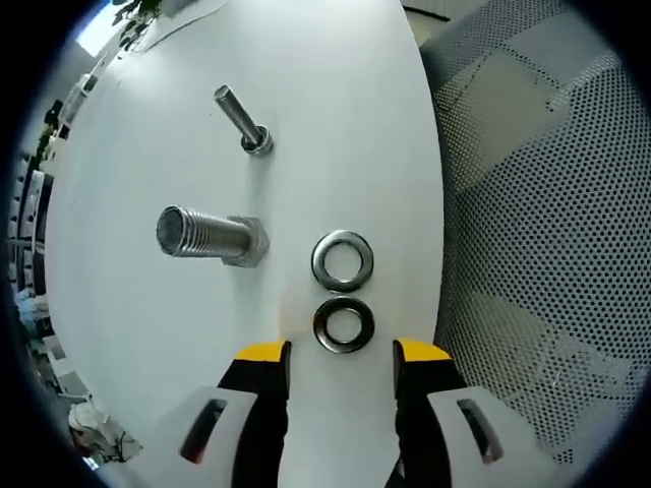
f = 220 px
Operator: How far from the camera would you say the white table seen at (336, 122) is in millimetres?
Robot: The camera is 130 mm from the white table seen at (336, 122).
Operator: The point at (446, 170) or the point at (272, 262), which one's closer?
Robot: The point at (272, 262), I think.
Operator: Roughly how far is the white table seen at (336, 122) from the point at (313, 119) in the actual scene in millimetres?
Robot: My estimate is 16 mm.
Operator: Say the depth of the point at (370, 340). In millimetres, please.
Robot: The camera is 123 mm from the point at (370, 340).
